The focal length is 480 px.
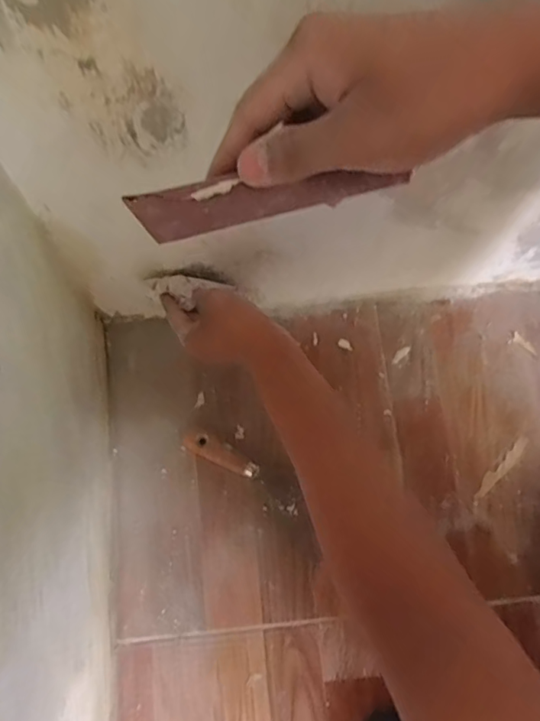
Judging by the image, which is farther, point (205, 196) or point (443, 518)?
point (443, 518)

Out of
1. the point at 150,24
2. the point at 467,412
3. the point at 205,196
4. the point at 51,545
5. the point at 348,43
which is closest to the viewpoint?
the point at 348,43

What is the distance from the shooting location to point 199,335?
0.432 metres

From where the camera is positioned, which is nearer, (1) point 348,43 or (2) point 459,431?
(1) point 348,43

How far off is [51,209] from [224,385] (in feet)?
0.812

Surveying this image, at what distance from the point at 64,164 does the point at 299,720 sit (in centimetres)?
53.6

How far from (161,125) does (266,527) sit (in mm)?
380

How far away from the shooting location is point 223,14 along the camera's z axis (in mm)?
297

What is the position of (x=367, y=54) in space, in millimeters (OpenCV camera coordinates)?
(38, -114, 206)

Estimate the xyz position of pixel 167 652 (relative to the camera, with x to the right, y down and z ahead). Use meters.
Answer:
(-0.107, 0.307, 0.465)

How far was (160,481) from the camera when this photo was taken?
0.528 metres

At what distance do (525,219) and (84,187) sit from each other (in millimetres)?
401

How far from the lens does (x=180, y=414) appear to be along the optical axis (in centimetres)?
55.2

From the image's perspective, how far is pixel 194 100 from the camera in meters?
0.341

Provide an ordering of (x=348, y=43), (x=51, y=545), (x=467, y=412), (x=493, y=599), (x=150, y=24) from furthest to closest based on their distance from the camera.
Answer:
(x=467, y=412) > (x=493, y=599) > (x=51, y=545) > (x=150, y=24) > (x=348, y=43)

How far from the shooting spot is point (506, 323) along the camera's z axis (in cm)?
59.5

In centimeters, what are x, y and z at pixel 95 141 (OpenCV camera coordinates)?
(-11.9, -14.5, 36.3)

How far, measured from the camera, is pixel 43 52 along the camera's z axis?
30.6cm

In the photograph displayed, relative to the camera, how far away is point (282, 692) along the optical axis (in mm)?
448

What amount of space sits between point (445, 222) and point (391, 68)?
30.3cm

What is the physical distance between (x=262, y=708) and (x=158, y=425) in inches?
12.53

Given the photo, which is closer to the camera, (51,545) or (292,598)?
(51,545)

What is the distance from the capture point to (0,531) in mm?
291
